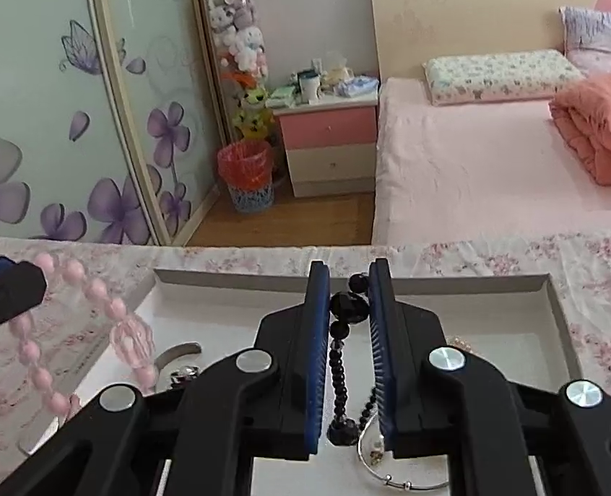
the spot at 37,3-the spot at 321,63 closer to camera = spot at 37,3
closer to viewer the spot at 291,29 vs the spot at 494,457 = spot at 494,457
depth reading for the spot at 472,162 (cm) = 119
camera depth of the spot at 321,40 (cm) = 203
the spot at 418,172 distance from lens (cm) = 120
